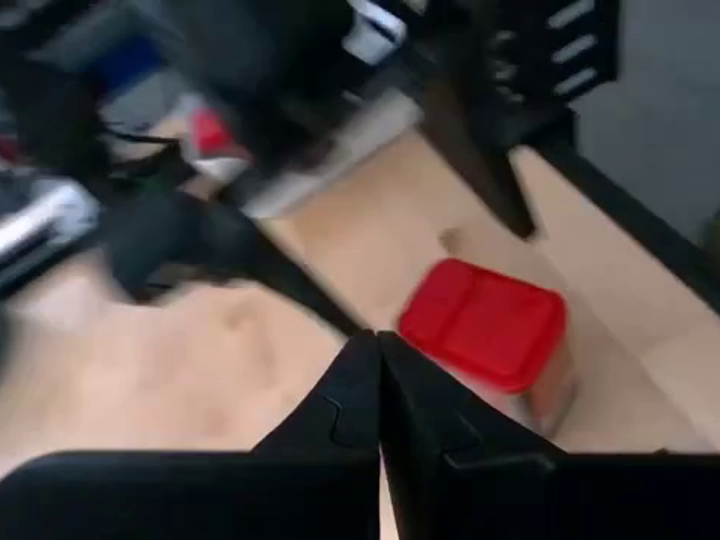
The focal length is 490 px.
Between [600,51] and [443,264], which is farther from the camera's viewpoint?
[600,51]

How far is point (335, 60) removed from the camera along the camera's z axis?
0.171 m

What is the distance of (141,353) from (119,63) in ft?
6.062

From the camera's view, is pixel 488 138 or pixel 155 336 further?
pixel 155 336

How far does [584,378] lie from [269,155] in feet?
0.633

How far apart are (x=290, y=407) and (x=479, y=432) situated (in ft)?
0.873

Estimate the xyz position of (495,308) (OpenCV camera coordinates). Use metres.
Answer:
(0.056, 0.016, 0.204)

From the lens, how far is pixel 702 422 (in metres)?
0.224

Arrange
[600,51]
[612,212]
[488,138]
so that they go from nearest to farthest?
1. [488,138]
2. [612,212]
3. [600,51]

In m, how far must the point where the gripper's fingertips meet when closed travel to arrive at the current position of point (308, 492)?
0.076

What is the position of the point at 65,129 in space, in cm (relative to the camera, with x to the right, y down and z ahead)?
(-28.4, -13.5, 44.9)

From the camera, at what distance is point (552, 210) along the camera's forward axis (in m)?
0.320

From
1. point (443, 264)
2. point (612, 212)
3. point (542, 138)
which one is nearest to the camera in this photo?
point (443, 264)

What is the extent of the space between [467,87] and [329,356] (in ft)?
0.659

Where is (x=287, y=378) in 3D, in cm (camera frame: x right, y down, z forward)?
(-5.0, 7.4, 32.6)

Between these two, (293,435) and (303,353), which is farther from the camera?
(303,353)

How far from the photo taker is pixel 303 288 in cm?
17.0

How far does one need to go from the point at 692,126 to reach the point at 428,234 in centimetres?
118.9

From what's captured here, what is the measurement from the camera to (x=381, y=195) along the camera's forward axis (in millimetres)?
392

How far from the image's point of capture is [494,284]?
0.691ft

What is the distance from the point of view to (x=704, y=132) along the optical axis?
1192 mm

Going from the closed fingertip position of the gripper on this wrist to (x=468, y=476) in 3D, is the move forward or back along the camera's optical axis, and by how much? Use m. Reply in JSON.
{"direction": "back", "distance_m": 0.055}

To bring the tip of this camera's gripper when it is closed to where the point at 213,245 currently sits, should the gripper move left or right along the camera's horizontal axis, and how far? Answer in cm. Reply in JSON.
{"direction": "left", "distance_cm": 5.2}

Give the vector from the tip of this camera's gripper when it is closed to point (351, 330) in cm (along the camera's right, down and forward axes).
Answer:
(-0.7, 0.2, 6.5)

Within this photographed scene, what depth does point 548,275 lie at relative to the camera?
0.295m

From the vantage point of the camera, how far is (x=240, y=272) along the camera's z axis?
0.161 metres

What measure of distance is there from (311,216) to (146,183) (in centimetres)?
23.6
